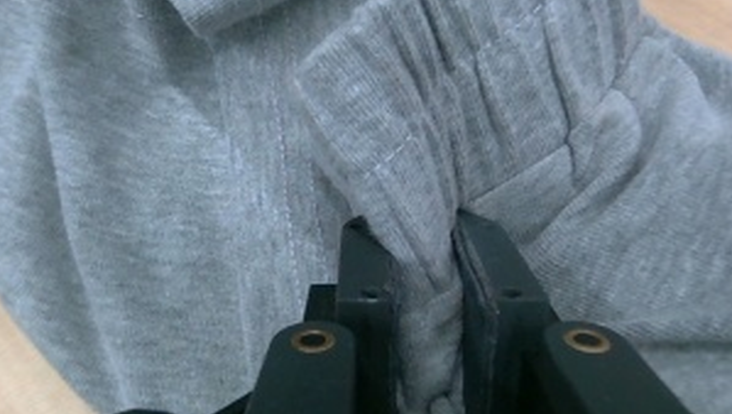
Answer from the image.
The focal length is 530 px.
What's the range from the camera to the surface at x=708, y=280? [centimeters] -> Looks like 9.7 cm.
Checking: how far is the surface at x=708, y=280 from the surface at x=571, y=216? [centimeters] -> 2.7 cm or so.
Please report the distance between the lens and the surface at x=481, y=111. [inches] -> Depth: 4.2 in.
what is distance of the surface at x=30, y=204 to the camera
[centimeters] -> Roughly 12.6 cm.
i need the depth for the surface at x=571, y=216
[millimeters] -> Depth: 107 mm.
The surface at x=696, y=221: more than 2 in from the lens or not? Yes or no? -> yes
